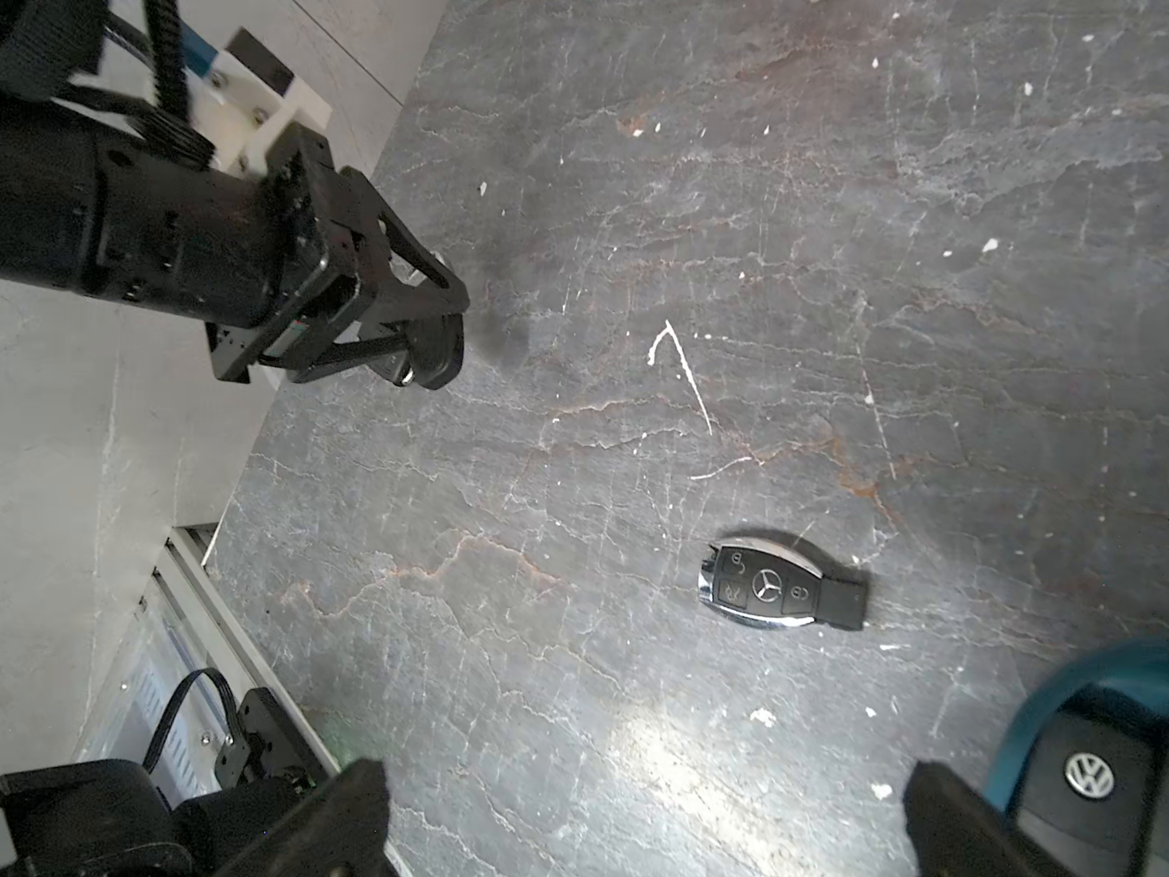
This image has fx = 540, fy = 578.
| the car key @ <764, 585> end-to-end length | 7.2 centimetres. |
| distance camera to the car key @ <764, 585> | 23.5 centimetres. |
